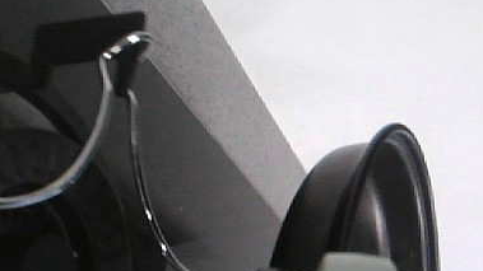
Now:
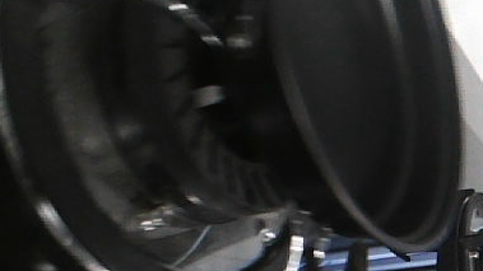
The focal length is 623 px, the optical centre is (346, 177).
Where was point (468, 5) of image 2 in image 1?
[308, 131]
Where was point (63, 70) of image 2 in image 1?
out of view
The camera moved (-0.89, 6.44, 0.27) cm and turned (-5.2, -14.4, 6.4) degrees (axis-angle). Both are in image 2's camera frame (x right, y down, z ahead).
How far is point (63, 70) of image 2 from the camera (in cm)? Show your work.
Same point in image 1: out of view, so can't triangulate
Estimated depth ~ 19.6 cm
